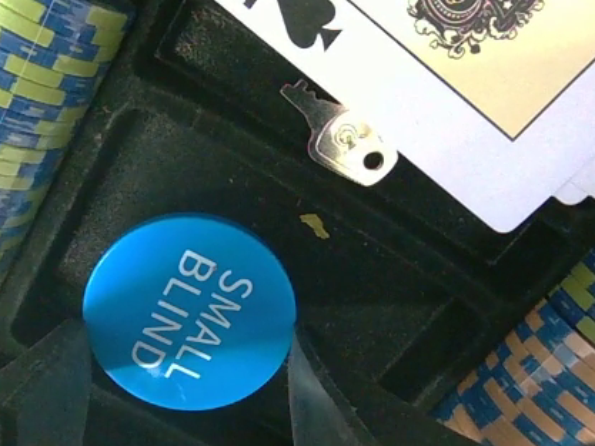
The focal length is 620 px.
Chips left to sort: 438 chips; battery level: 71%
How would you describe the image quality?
Slightly grainy, but clear enough to read.
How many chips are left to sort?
There are 438 chips left to sort.
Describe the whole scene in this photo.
A black case with moulded compartments holds a blue disc printed with SMALL BLIND, a small metal key and stacks of striped poker chips. Part of a playing card with a black spade symbol shows at the top right. Dark gripper fingers are visible at the bottom edge, on either side of the disc.
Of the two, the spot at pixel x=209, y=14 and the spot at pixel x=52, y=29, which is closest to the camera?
the spot at pixel x=52, y=29
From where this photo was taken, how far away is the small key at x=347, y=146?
14.7 cm
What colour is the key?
The key is a silvery metallic colour.
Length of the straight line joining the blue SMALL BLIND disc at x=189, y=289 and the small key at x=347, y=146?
4.9 cm
